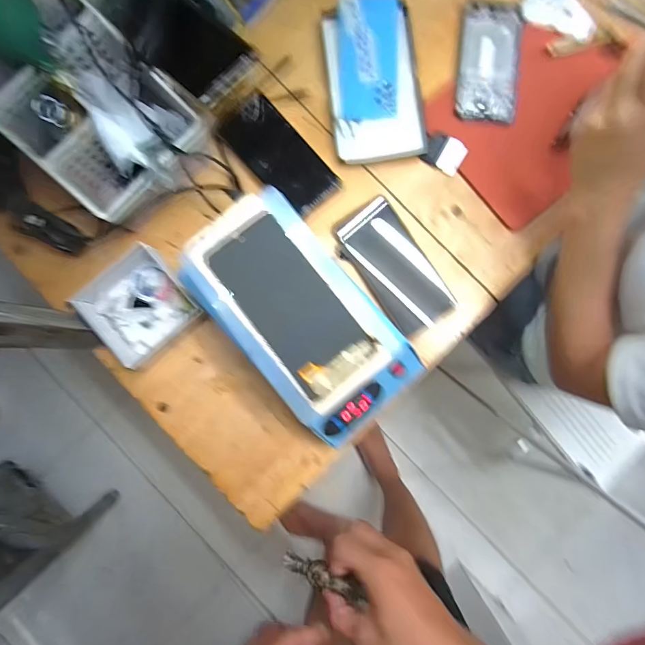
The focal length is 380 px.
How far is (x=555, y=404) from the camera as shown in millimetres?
744

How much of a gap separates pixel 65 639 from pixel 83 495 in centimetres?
38.5

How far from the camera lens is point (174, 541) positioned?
45.79 inches

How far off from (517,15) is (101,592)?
160.1 cm

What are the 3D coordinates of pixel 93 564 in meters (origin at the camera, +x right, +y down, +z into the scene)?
(-0.668, 0.705, 1.127)

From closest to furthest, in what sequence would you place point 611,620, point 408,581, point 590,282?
point 408,581
point 590,282
point 611,620

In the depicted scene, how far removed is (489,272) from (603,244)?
11.5cm

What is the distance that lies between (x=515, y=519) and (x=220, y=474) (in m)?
0.992

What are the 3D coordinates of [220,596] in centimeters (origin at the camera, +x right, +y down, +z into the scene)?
(-29.3, 78.8, 111.3)

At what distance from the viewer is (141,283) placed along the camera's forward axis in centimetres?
45.1

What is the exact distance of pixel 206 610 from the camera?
1105mm

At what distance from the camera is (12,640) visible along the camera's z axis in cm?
106.3

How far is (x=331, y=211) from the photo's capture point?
1.515 feet

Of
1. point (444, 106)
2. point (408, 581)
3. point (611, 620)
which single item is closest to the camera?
point (408, 581)

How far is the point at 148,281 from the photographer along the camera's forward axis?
448 millimetres

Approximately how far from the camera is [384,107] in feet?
1.515

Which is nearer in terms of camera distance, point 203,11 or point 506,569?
point 203,11

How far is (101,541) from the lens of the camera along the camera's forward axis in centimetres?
114.0

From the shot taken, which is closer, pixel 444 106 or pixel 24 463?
pixel 444 106

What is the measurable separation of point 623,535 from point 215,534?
1.173 metres

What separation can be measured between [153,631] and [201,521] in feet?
0.977

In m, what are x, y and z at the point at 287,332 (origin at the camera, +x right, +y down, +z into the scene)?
(-0.046, 0.012, 0.497)

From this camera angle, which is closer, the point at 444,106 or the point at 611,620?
the point at 444,106
